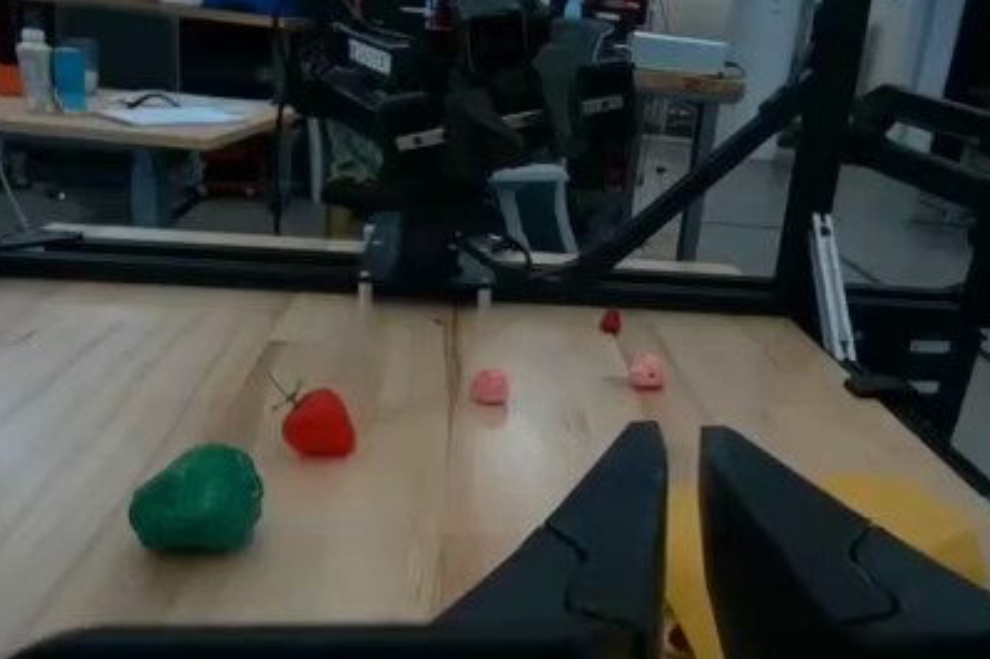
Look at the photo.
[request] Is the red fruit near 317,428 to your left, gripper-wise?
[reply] yep
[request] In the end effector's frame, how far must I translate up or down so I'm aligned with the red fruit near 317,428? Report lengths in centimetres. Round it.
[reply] 16 down
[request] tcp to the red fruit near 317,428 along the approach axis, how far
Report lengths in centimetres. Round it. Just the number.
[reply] 32
